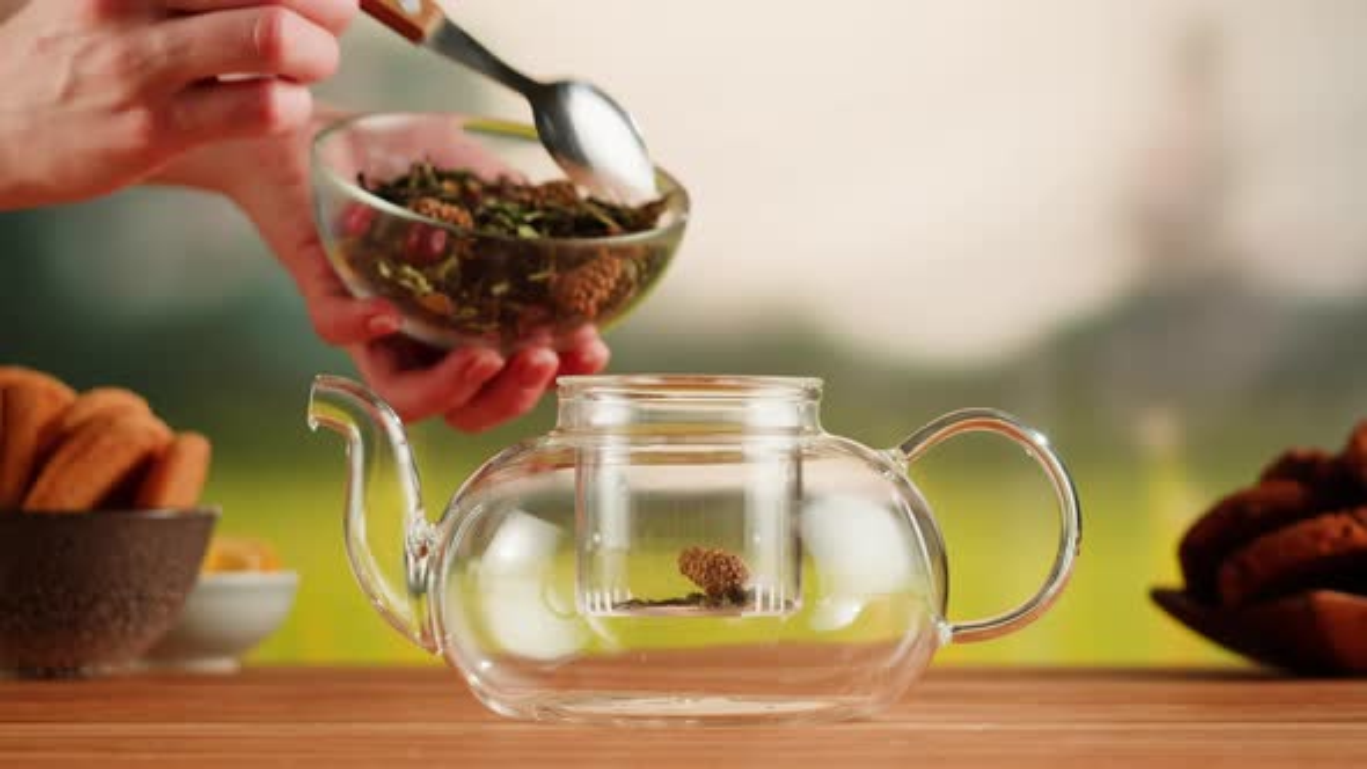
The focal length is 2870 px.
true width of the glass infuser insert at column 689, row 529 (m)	0.059
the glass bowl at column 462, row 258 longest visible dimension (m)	0.118
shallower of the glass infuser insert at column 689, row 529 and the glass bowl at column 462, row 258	glass infuser insert
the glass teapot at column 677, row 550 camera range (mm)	772
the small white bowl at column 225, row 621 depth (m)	1.083
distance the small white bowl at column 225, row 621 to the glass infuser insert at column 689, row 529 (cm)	35.8
